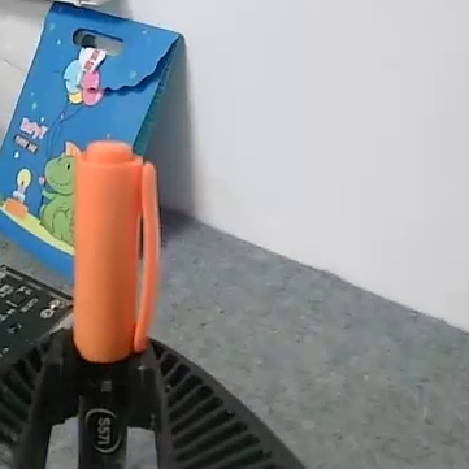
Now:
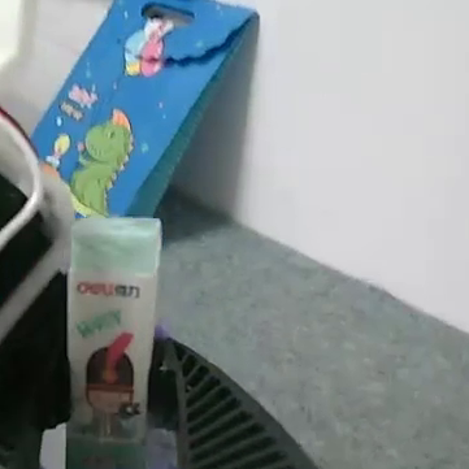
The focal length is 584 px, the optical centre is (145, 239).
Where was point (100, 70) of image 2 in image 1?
[45, 101]
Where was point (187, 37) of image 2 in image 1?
[120, 66]
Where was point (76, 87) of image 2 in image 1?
[25, 120]
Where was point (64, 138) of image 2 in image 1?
[24, 171]
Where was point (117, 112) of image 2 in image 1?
[69, 144]
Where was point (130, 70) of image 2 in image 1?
[73, 99]
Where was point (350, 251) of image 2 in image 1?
[299, 243]
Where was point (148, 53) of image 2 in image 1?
[87, 84]
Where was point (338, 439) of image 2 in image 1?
[304, 434]
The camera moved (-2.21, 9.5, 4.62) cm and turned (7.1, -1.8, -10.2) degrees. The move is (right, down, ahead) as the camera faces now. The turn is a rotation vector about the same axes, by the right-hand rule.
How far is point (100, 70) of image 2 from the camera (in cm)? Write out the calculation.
Same point in image 1: (45, 101)
Lens distortion: small
With the camera's turn undone = (45, 101) rotated by (-7.1, 1.8, 10.2) degrees = (85, 162)
Parallax in y = 162 - 70 = 92 px
Pixels from centre = 162 - 239 = -77 px
Depth = (focal length × move down - pixels from centre × move ahead) / parallax = (584 × 9.5 - (-77) × 4.62) / 92 = (5548 - (-355.74)) / 92 = 5903.74 / 92 = 64.2 cm
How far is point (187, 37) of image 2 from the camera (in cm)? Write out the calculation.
Same point in image 1: (120, 66)
Lens distortion: small
With the camera's turn undone = (120, 66) rotated by (-7.1, 1.8, 10.2) degrees = (163, 142)
Parallax in y = 142 - 37 = 105 px
Pixels from centre = 142 - 239 = -97 px
Depth = (focal length × move down - pixels from centre × move ahead) / parallax = (584 × 9.5 - (-97) × 4.62) / 105 = (5548 - (-448.14)) / 105 = 5996.14 / 105 = 57.1 cm
